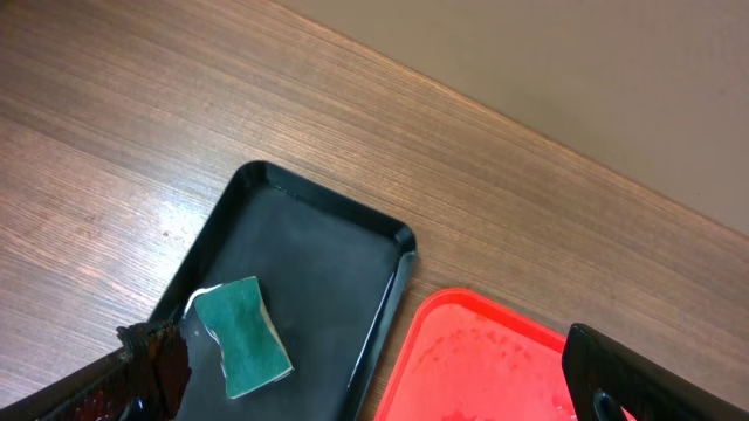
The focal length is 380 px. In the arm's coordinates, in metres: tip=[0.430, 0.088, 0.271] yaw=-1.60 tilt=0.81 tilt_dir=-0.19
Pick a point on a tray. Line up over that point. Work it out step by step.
Tray: pixel (325, 250)
Where the gripper would land: (320, 344)
Offset right in the picture ≈ -0.001 m
Offset up in the picture ≈ 0.089 m
Picture right, in the arm's axes = (cos(yaw), sin(yaw)) = (cos(-1.60), sin(-1.60)) = (-0.029, -1.000)
Picture up, in the arm's axes = (-sin(yaw), cos(yaw)) = (1.000, -0.029)
Move = offset right * picture right + offset up * picture up = -0.001 * (-0.029, -1.000) + 0.089 * (1.000, -0.029) = (0.089, -0.002) m
Target = tip + move = (0.430, 0.088) + (0.089, -0.002) = (0.519, 0.086) m
Length of the move = sqrt(0.089^2 + (-0.002)^2) = 0.089 m
Lined up already (within 0.02 m)? 0.089 >= 0.02, so no
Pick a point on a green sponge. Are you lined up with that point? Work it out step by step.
Green sponge: pixel (229, 305)
Where the gripper would land: (320, 344)
Offset right in the picture ≈ -0.080 m
Offset up in the picture ≈ 0.030 m
Picture right, in the arm's axes = (cos(yaw), sin(yaw)) = (cos(-1.60), sin(-1.60)) = (-0.029, -1.000)
Picture up, in the arm's axes = (-sin(yaw), cos(yaw)) = (1.000, -0.029)
Move = offset right * picture right + offset up * picture up = -0.080 * (-0.029, -1.000) + 0.030 * (1.000, -0.029) = (0.032, 0.079) m
Target = tip + move = (0.430, 0.088) + (0.032, 0.079) = (0.462, 0.167) m
Length of the move = sqrt(0.032^2 + 0.079^2) = 0.085 m
Lined up (within 0.02 m)? 0.085 >= 0.02, so no
